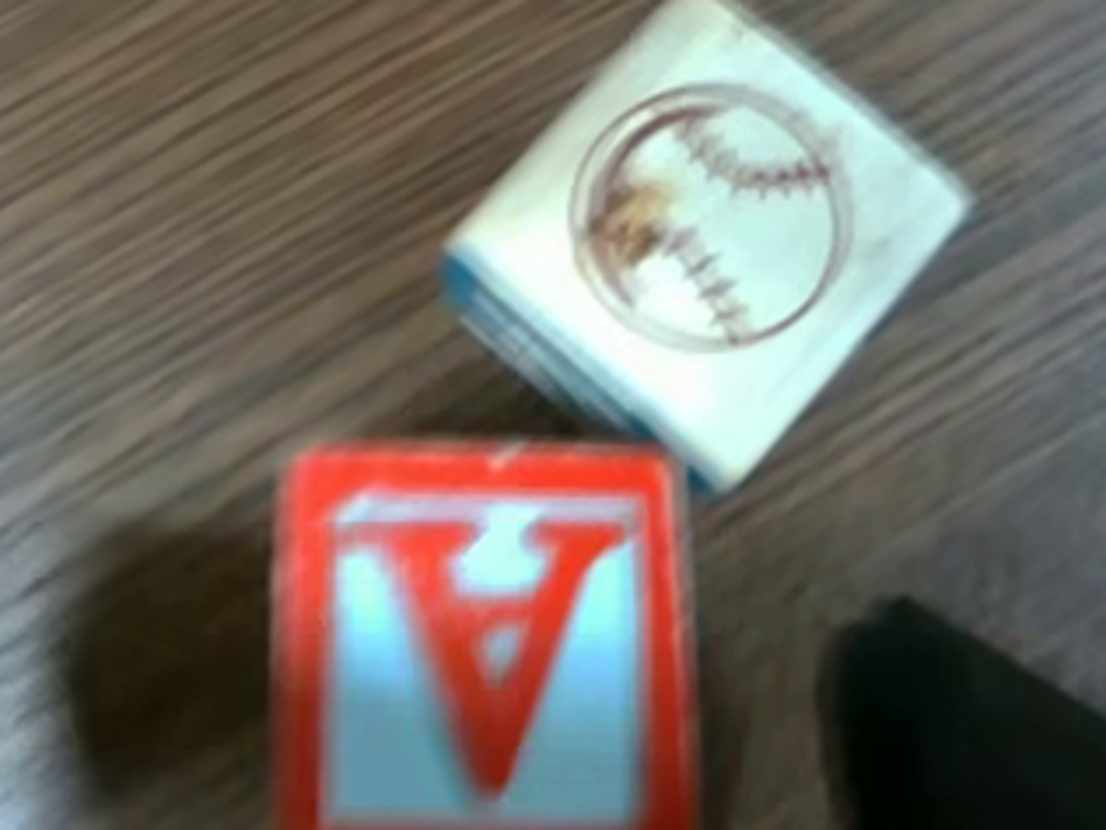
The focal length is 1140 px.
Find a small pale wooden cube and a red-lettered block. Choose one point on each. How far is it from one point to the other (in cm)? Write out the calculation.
Small pale wooden cube: pixel (698, 243), depth ~ 9.2 cm
Red-lettered block: pixel (481, 576), depth ~ 8.5 cm
Difference in the image plane ~ 3.1 cm
Depth difference = 9.2 - 8.5 = 0.7 cm
Total distance = sqrt(difference in the image plane**2 + depth difference**2) = sqrt(3.1**2 + 0.7**2) = 3.2 cm
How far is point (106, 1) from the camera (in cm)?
13.0
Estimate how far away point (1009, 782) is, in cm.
7.4
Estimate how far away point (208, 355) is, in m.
0.12
